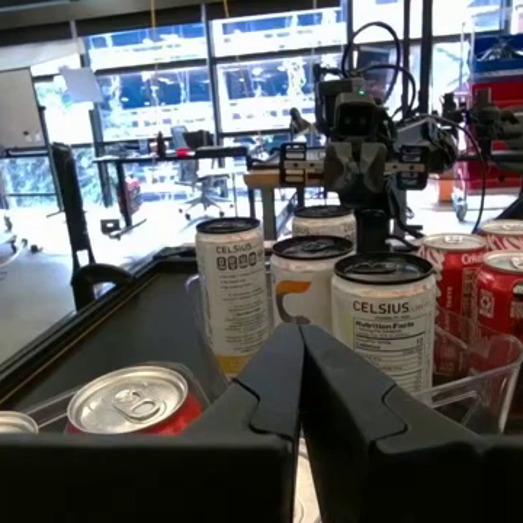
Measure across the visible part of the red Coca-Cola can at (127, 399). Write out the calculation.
True size ~ 6.5 cm
Opposite edges: (72, 399), (198, 401)
Size in the image = sqrt((198 - 72)**2 + (401 - 399)**2) = 126 px
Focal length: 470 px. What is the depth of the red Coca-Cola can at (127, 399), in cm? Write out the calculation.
Distance = focal length * true size / size in the image = 470 * 6.5 / 126 = 24.2 cm
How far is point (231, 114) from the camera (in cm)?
424.0
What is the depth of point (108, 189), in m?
4.15
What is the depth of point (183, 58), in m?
4.18
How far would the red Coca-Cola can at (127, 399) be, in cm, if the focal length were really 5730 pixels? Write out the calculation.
Distance = focal length * true size / size in the image = 5730 * 6.5 / 126 = 295.6 cm
